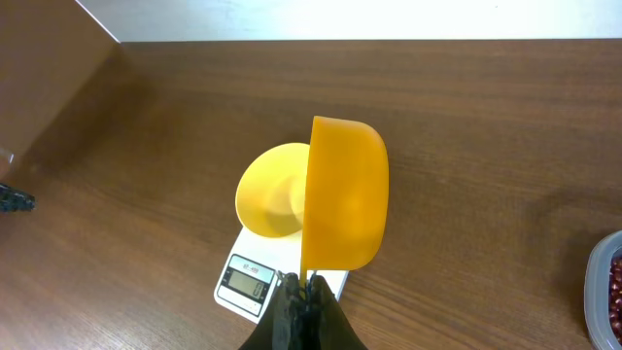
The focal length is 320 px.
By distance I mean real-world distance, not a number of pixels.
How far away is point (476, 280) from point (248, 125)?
0.409 m

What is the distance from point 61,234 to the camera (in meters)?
0.575

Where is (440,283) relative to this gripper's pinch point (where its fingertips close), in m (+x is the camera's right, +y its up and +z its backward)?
(0.139, -0.079, -0.235)

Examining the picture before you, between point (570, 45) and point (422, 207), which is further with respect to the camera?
point (570, 45)

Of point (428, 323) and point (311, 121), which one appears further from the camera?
point (311, 121)

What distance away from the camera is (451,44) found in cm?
48.9

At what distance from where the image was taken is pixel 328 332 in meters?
0.061

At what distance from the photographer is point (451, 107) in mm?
432

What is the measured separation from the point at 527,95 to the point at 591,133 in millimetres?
83

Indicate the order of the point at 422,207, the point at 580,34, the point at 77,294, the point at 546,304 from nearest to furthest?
1. the point at 546,304
2. the point at 422,207
3. the point at 580,34
4. the point at 77,294

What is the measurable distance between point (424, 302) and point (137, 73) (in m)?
0.820

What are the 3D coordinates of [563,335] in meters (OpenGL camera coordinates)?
(0.225, -0.142, -0.276)

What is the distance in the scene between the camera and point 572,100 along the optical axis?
14.94 inches

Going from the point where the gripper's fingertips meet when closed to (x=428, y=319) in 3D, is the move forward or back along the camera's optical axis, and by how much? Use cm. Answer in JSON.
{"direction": "forward", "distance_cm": 22.2}

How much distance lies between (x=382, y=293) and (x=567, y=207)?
21.2cm

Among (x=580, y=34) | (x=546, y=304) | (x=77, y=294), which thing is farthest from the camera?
(x=77, y=294)

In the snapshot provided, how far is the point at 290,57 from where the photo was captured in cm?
61.0

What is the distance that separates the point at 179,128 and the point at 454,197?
50.3 cm

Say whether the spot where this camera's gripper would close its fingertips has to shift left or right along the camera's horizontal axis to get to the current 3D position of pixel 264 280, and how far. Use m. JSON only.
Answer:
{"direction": "left", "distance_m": 0.051}

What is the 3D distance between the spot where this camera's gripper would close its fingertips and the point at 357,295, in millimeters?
280

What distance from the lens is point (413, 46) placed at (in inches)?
20.24

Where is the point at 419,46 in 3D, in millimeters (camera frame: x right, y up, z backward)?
(180, 208, -510)

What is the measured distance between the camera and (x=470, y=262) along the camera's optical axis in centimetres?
33.0

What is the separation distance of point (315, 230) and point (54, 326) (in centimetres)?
57.9

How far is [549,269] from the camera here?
0.995 ft

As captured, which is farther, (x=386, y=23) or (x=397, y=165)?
(x=386, y=23)

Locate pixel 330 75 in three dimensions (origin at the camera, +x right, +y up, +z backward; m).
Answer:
(0.039, 0.171, -0.545)
